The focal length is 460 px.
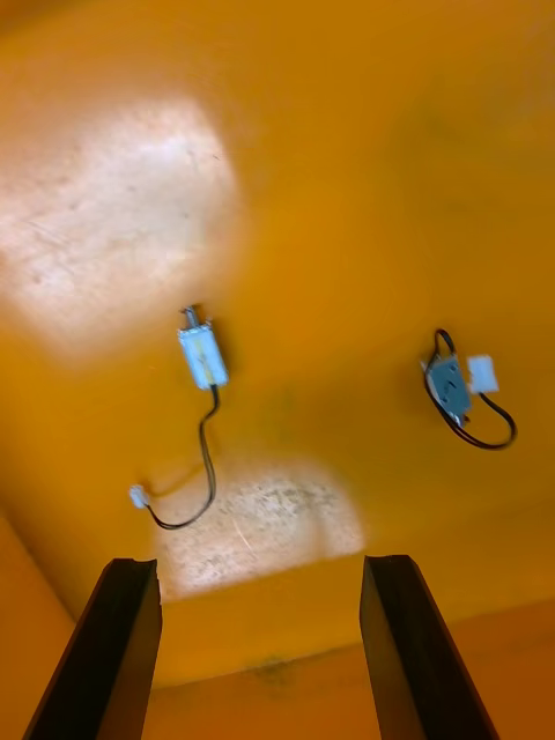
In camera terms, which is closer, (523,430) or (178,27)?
(178,27)

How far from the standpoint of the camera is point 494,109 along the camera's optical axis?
135 mm

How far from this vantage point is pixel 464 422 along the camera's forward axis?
16.2cm

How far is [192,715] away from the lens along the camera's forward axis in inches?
8.06

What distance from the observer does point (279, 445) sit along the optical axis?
174mm

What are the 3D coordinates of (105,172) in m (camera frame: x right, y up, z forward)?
(-0.051, 0.059, 0.144)

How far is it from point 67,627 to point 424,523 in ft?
0.538

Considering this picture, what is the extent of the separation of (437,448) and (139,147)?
0.487ft

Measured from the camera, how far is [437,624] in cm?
7.9

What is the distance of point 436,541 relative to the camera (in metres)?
0.187

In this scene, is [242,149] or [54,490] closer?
[242,149]

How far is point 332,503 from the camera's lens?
0.598 ft

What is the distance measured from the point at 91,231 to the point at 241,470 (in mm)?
102

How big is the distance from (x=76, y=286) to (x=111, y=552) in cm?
11.4

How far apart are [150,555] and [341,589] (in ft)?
0.275

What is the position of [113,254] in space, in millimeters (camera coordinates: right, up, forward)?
(-51, 35, 153)

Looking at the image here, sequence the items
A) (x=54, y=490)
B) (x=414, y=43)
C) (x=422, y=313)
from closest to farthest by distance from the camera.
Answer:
1. (x=414, y=43)
2. (x=422, y=313)
3. (x=54, y=490)

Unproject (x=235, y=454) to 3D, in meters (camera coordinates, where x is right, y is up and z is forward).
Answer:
(-0.012, -0.037, 0.176)

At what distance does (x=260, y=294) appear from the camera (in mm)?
155

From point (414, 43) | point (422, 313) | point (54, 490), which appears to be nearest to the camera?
point (414, 43)

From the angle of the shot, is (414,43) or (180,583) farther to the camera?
(180,583)

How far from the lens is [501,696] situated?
17.1 cm

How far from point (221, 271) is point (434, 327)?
7.6 cm
